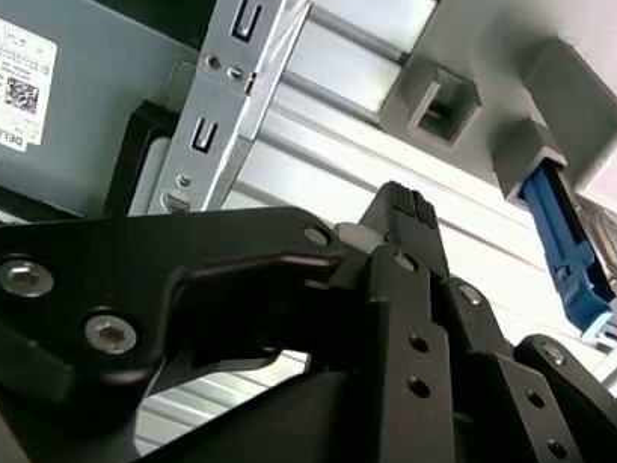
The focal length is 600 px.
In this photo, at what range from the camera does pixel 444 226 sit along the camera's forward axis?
390 millimetres

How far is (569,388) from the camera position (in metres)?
0.106

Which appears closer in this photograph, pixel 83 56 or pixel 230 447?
pixel 230 447

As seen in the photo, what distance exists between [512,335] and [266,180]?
213 millimetres

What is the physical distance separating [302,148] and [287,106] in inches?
1.09

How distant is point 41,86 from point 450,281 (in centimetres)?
15.0

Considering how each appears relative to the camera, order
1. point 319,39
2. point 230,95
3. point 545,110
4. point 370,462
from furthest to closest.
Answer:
point 319,39
point 545,110
point 230,95
point 370,462

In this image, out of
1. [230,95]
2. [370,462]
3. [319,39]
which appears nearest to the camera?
[370,462]

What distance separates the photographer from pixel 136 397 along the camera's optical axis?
0.073 m

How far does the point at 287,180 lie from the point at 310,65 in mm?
75

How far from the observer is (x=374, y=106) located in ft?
1.161

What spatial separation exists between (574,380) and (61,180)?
183 mm

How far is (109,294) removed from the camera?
0.080 m

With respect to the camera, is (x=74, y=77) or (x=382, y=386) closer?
(x=382, y=386)

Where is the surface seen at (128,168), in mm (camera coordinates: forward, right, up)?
(200, -58, 20)

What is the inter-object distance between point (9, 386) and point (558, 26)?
320mm

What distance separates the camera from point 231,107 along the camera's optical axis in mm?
182

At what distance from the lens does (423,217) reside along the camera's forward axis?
0.152 m

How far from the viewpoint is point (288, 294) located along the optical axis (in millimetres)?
110

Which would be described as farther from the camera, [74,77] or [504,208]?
[504,208]

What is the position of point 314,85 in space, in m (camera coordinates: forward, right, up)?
(0.353, 0.004, 0.085)

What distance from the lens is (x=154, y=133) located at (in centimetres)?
19.3

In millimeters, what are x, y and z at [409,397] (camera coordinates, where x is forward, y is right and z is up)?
(80, 14, -23)
